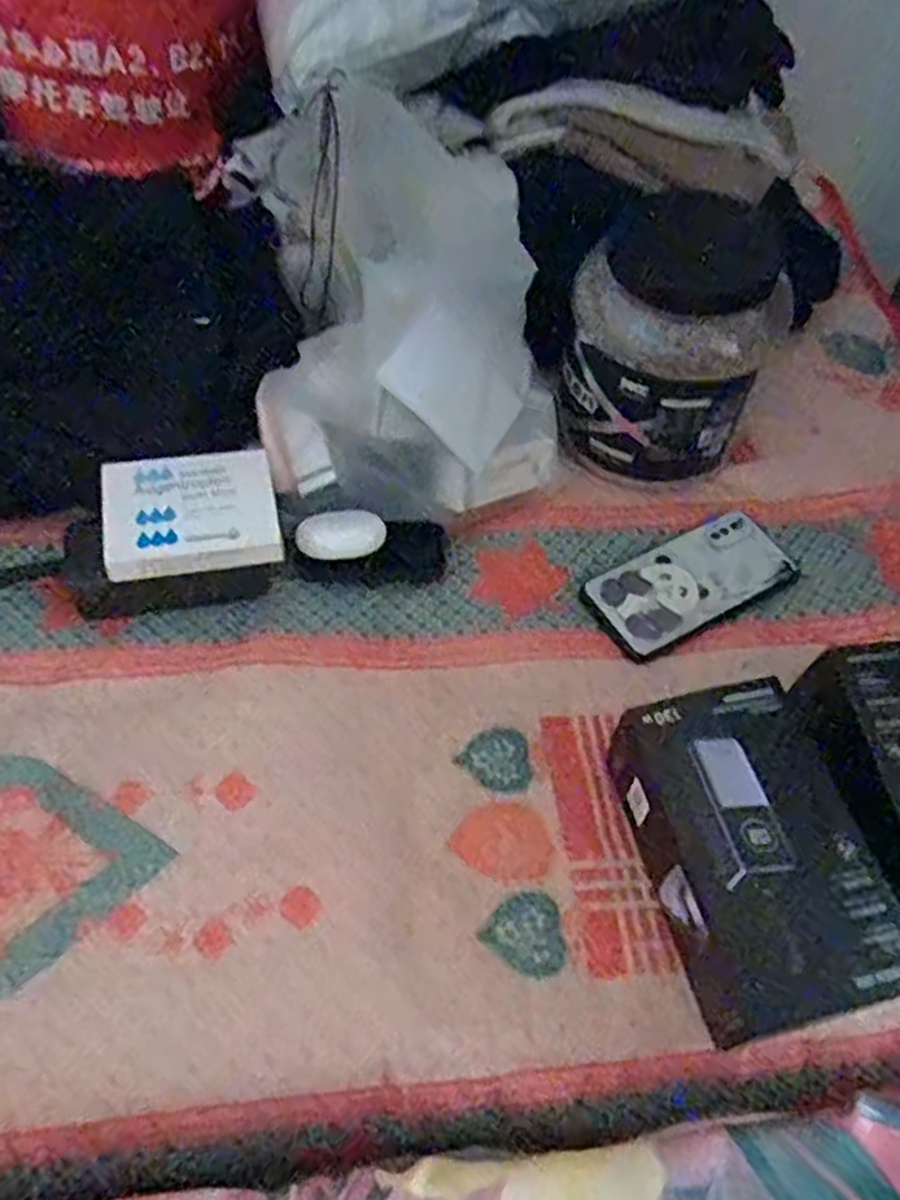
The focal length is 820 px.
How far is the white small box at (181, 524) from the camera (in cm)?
55.9
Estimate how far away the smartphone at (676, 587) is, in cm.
62.6
